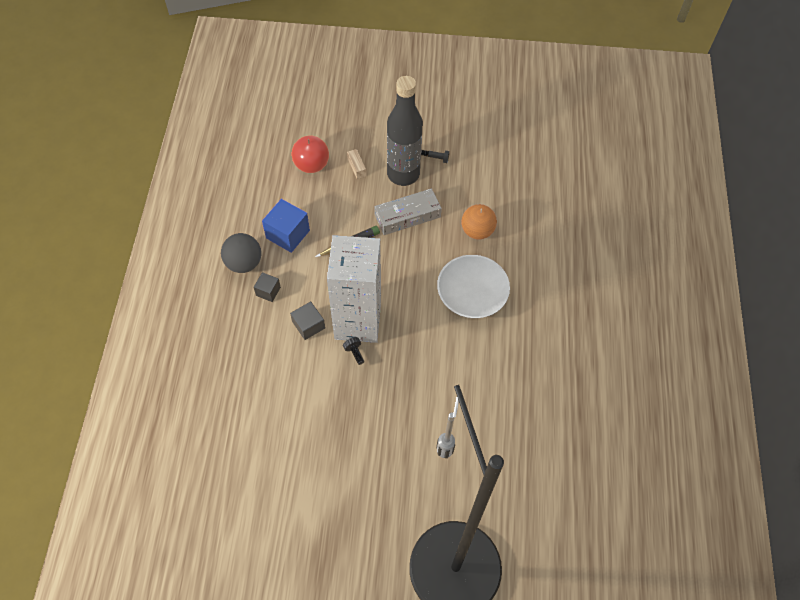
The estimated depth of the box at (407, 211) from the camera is 1.4 m.
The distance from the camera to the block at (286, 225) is 1.4 m.
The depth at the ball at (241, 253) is 1.4 m.
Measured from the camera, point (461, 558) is 1.1 m away.
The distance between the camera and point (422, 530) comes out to 1.2 m.
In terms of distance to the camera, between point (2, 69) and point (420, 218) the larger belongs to point (2, 69).
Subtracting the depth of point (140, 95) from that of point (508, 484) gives -1.4 m.
